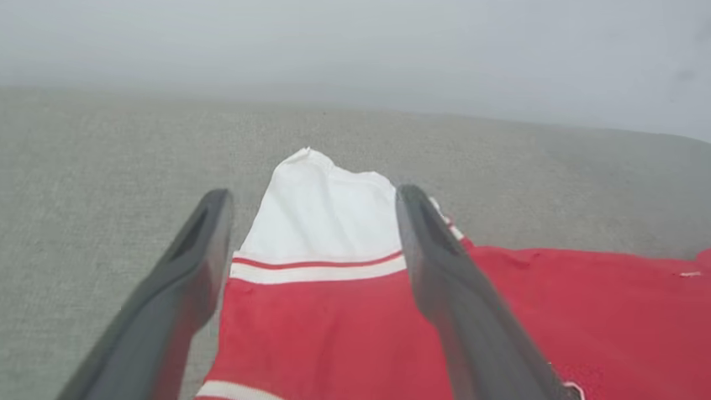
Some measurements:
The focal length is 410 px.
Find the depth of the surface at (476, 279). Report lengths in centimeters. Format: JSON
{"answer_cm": 7.8}
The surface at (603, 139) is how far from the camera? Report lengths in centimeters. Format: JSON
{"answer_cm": 51.9}
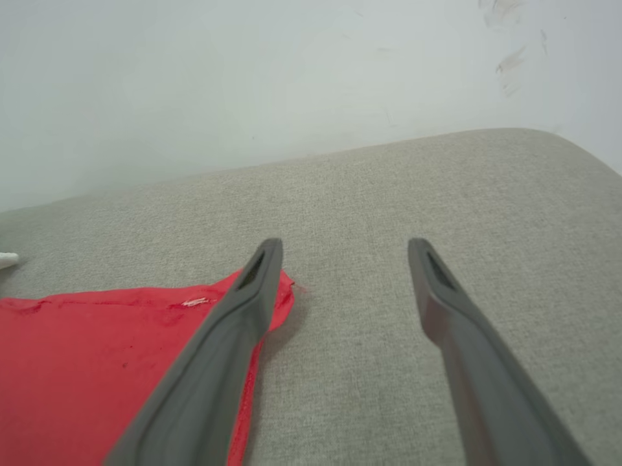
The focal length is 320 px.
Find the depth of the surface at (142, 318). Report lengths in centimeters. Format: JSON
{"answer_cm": 23.4}
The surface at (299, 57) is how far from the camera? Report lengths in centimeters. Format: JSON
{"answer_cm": 47.5}
